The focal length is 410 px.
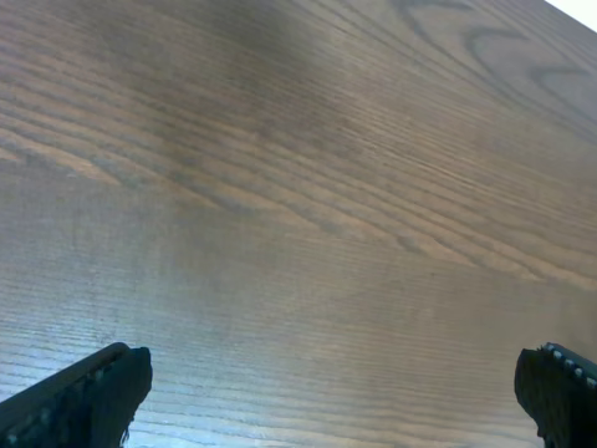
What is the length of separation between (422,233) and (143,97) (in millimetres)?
273

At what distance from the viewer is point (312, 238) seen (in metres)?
0.356

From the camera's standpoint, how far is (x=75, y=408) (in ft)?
0.257

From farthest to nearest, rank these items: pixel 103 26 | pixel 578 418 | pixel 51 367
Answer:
1. pixel 103 26
2. pixel 51 367
3. pixel 578 418

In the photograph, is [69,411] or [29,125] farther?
[29,125]

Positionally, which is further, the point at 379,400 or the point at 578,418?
the point at 379,400

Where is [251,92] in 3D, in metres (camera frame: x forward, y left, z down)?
(0.349, 0.039, -0.112)

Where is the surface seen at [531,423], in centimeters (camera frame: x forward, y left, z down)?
(42.0, -25.8, 22.1)

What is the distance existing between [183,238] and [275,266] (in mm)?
77

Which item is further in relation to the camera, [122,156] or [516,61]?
[516,61]

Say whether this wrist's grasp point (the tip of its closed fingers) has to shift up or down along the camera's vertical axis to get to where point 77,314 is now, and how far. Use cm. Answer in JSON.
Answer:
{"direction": "down", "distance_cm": 3.0}

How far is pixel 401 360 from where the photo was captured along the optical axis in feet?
1.231

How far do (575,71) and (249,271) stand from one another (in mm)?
485

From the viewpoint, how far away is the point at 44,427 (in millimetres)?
71

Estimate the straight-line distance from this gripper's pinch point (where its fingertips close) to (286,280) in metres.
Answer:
0.252

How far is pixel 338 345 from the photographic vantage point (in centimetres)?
35.6

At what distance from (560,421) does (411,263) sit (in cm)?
31.1

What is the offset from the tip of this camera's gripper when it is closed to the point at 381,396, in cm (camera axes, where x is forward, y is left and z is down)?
(27.1, -6.8, 12.5)

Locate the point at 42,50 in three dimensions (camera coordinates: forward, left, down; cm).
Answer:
(30.3, 18.0, -12.3)

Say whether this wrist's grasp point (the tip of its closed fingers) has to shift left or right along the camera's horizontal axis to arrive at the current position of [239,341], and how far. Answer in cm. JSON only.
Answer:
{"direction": "left", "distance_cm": 5.5}

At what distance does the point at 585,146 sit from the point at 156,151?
504mm

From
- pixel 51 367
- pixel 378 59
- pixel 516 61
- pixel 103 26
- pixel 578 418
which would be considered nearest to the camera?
pixel 578 418

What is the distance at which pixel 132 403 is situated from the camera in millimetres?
99

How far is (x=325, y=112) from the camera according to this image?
36.9 cm

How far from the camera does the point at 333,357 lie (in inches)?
13.95

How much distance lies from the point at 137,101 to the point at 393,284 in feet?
0.877

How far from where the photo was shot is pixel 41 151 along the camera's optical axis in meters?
0.298
